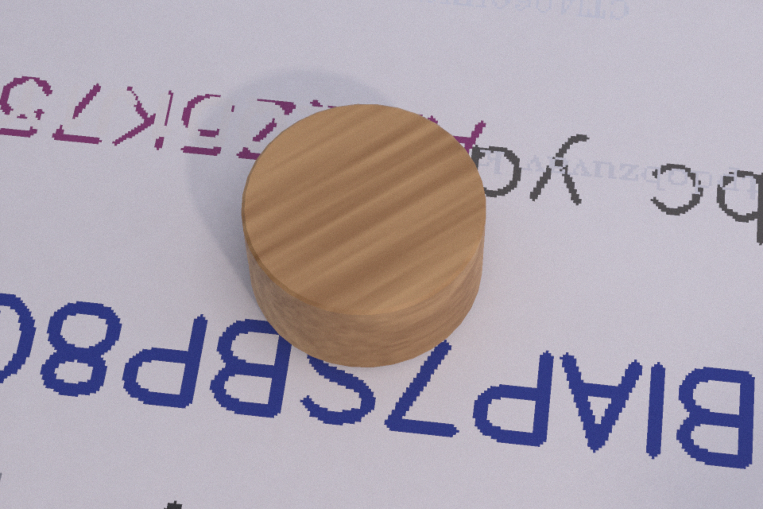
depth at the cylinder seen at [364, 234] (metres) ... 0.429
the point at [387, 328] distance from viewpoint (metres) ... 0.427
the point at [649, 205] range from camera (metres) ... 0.464
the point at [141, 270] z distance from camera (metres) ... 0.457
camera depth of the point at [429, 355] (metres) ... 0.445
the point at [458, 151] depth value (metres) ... 0.439
